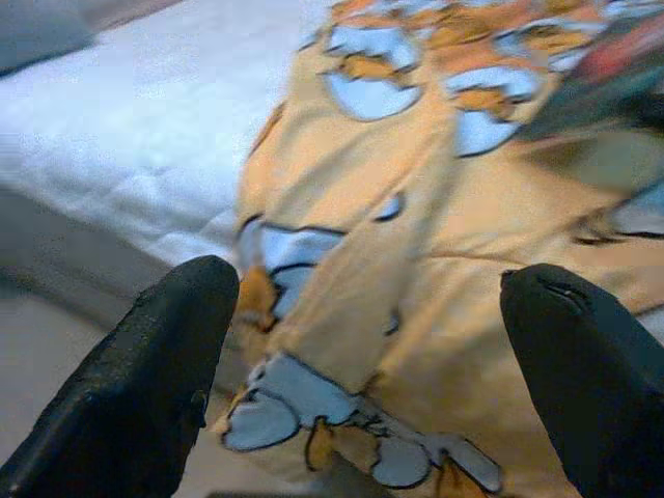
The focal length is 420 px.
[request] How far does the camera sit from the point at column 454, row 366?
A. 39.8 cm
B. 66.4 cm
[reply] A.
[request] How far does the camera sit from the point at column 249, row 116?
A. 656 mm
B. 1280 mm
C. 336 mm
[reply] A.
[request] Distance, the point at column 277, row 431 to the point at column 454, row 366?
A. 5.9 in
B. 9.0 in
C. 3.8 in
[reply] B.
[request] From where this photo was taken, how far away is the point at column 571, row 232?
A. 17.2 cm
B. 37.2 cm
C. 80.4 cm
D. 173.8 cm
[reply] B.
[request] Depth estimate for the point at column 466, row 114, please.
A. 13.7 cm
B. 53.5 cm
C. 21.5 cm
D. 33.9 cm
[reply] B.
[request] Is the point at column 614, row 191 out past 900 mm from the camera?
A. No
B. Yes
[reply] A.
